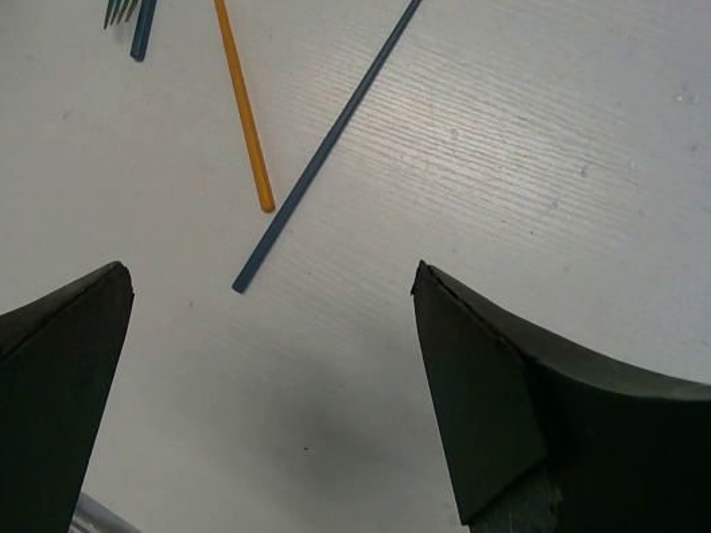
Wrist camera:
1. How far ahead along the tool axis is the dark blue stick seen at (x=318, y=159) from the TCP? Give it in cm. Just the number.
12.4
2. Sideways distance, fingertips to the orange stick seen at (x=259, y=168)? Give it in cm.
left 1.4
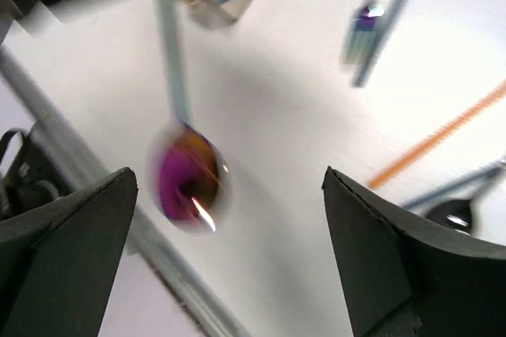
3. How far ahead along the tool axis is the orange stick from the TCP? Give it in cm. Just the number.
10.6
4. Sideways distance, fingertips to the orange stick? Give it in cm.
right 17.2
